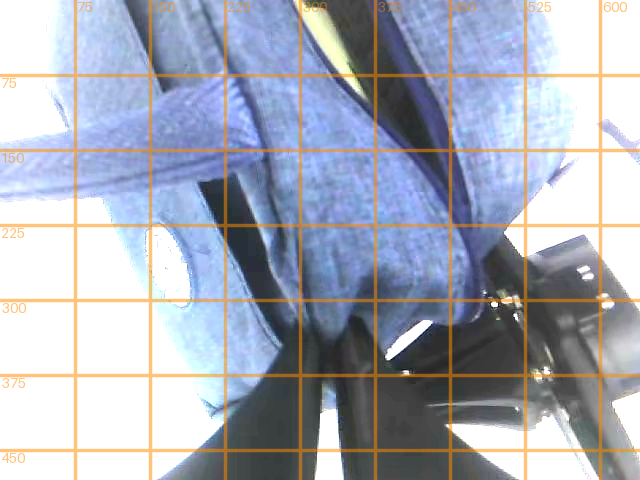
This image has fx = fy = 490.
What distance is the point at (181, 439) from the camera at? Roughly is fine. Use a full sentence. Measured from the camera, the point at (181, 439) is 20 centimetres away.
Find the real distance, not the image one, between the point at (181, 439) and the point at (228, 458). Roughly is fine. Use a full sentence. The direct distance between the point at (181, 439) and the point at (228, 458) works out to 16 centimetres.
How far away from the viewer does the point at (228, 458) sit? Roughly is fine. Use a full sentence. Relative to the camera, the point at (228, 458) sits at a depth of 7 centimetres.
